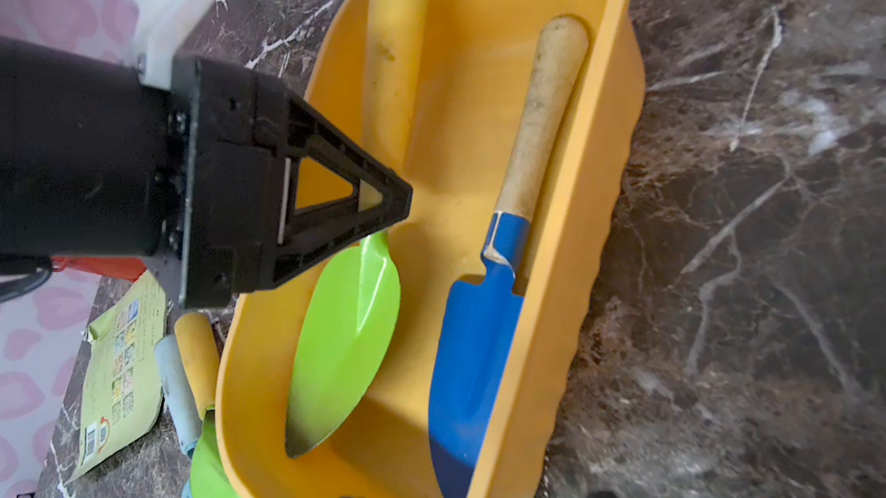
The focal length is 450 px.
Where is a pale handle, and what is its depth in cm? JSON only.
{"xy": [562, 44], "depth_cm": 19.9}
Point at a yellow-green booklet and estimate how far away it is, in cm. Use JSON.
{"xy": [121, 381], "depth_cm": 45.5}
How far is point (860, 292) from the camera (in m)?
0.141
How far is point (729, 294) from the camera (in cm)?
16.2
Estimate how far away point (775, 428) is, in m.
0.146
